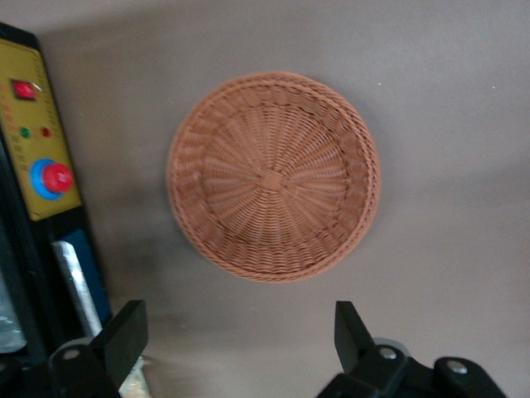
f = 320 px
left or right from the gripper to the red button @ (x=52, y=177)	left
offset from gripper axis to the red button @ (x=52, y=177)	0.287 metres to the left, 0.040 metres up
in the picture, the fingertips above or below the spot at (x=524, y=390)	above
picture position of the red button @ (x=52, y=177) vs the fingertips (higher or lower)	higher
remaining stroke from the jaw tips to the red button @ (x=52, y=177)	0.295 metres
